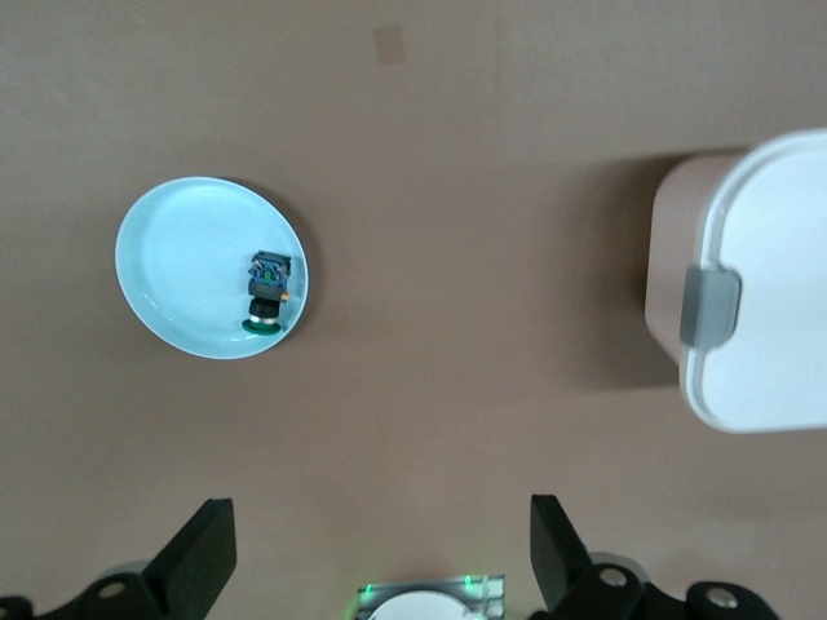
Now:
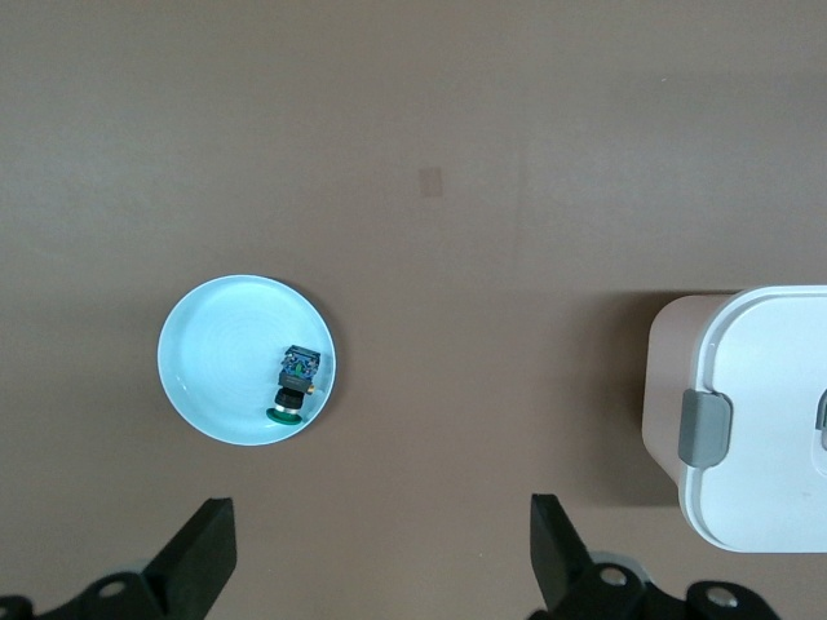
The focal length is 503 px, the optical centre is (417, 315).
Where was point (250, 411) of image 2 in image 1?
[224, 324]
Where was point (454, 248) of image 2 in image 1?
[425, 123]
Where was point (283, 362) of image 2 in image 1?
[251, 270]
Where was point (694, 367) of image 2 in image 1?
[699, 240]
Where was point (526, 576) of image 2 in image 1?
[527, 462]
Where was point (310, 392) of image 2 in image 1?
[285, 299]
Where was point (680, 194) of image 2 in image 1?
[693, 29]
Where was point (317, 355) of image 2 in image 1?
[286, 260]
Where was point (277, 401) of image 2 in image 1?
[251, 311]
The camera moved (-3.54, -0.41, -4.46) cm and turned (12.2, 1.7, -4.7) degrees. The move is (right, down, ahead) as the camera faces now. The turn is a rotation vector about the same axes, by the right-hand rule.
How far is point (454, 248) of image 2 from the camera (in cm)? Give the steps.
In image 1: (425, 123)
Lens distortion: small
Without the rotation = (425, 123) rotated by (-12.2, -1.7, 4.7) degrees = (421, 239)
Disparity in x = 421 − 454 = -33 px
Pixels from centre = 421 − 417 = 4 px
Depth = (focal length × move right − pixels from centre × move ahead) / disparity = (503 × (-3.54) − 4 × (-4.46)) / (-33) = (-1780.62 − (-17.84)) / (-33) = -1762.78 / (-33) = 53.4 cm
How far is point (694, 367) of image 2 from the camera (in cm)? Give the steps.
In image 1: (699, 240)
Lens distortion: small
Without the rotation = (699, 240) rotated by (-12.2, -1.7, 4.7) degrees = (679, 370)
Disparity in x = 679 − 694 = -15 px
Pixels from centre = 679 − 417 = 262 px
Depth = (focal length × move right − pixels from centre × move ahead) / disparity = (503 × (-3.54) − 262 × (-4.46)) / (-15) = (-1780.62 − (-1168.52)) / (-15) = -612.1 / (-15) = 40.8 cm
